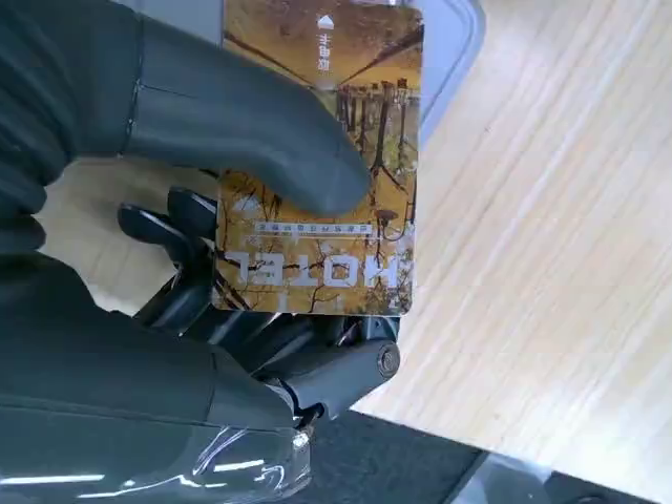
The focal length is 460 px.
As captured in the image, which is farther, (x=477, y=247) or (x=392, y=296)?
(x=477, y=247)

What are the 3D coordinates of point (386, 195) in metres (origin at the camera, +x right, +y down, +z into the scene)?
(0.013, -0.014, 0.114)

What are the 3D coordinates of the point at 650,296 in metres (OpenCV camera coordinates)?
(0.160, 0.023, 0.221)

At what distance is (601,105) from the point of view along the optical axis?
175mm

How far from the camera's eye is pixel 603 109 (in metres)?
0.176

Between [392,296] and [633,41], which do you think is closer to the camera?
[392,296]

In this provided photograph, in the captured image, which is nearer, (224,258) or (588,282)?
(224,258)

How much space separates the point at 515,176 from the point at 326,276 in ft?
0.333

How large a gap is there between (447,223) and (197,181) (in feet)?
0.307

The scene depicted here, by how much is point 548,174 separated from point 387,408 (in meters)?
0.122

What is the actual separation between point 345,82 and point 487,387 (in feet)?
0.542

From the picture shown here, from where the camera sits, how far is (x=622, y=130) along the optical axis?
0.596ft

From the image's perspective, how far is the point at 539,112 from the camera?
0.170m

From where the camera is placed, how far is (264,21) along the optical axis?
0.107 metres

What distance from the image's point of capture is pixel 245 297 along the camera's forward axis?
118mm

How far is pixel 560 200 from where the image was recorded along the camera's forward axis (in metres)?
0.186

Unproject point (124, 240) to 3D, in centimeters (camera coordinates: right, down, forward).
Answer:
(-6.9, -0.4, 15.1)

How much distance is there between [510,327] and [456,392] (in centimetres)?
4.0

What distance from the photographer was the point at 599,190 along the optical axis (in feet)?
0.622

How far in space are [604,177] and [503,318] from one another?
0.074m

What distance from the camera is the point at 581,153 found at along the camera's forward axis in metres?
0.181
